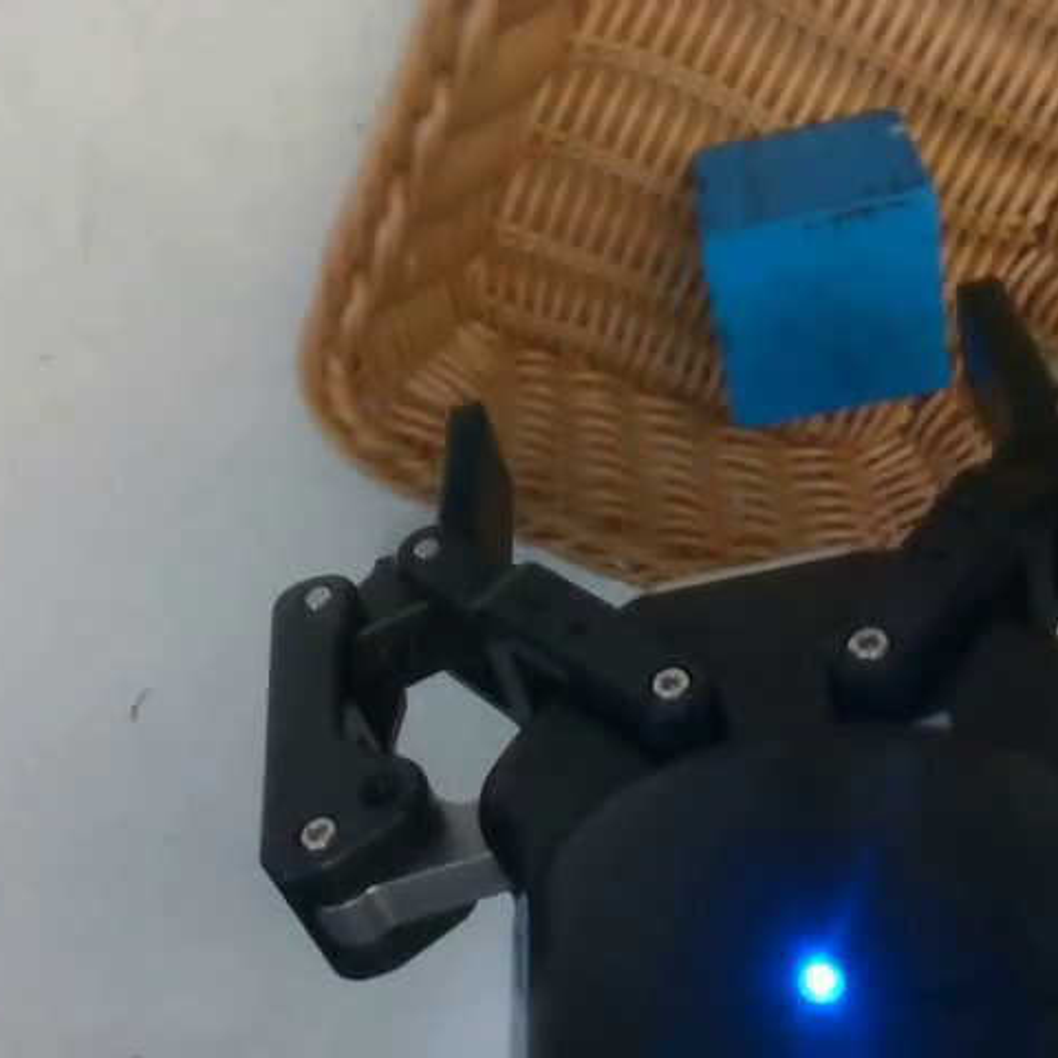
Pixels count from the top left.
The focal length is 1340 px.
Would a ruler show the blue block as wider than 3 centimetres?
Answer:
yes
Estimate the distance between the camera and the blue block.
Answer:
Seen from the camera, the blue block lies at a depth of 28.9 centimetres.
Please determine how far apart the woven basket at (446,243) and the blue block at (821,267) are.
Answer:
The woven basket and the blue block are 9.3 centimetres apart.
